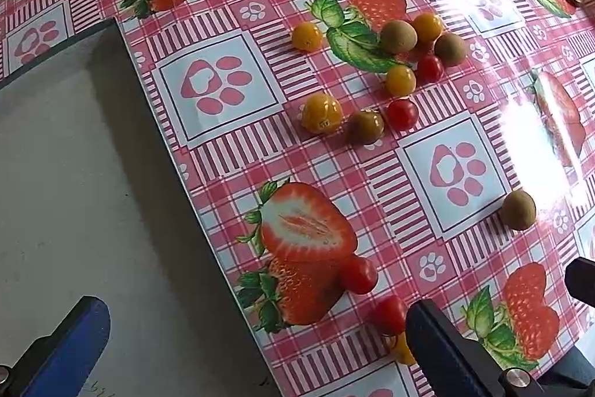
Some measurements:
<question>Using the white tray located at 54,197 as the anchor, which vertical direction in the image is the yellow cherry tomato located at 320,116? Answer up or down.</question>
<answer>up</answer>
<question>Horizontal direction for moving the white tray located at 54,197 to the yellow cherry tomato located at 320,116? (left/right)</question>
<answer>right</answer>
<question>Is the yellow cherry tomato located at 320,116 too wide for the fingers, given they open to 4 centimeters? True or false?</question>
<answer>false</answer>
